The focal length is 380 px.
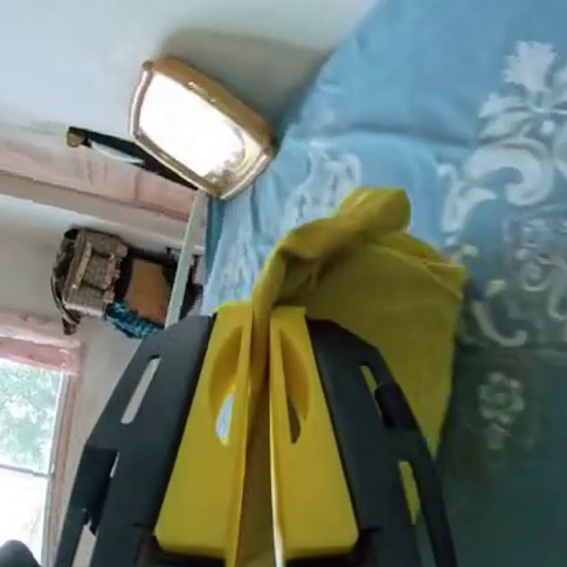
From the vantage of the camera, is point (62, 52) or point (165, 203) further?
point (165, 203)

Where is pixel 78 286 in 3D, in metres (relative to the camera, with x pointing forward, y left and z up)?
(2.460, 1.439, -0.007)

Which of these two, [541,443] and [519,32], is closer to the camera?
[541,443]

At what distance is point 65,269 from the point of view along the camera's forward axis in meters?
2.54

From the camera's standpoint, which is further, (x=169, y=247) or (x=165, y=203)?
(x=169, y=247)

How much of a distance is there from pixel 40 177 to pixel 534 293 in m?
2.56

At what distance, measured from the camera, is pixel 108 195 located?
222.1 cm

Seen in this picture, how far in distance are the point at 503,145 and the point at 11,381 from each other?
4162mm

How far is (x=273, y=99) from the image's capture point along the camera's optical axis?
0.96 m

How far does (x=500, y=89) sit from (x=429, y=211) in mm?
151

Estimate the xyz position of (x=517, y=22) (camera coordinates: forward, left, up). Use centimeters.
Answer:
(30.7, -24.6, 27.4)

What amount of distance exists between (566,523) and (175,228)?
2572 mm

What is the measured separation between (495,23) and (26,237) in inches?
146.13

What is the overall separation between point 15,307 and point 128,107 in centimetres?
282.3

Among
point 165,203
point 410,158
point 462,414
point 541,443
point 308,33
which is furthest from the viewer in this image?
point 165,203

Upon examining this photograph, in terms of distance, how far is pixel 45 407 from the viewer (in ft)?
10.58

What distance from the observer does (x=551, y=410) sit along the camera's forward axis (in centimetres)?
22.4

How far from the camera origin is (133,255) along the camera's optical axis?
2.85 meters

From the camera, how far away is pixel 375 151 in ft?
1.72

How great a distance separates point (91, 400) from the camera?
326.2 centimetres

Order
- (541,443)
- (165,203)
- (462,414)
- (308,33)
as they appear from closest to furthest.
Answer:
1. (541,443)
2. (462,414)
3. (308,33)
4. (165,203)

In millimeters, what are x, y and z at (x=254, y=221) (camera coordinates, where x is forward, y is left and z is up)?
(980, 76, 161)

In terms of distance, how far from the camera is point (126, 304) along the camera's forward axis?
2.73 m
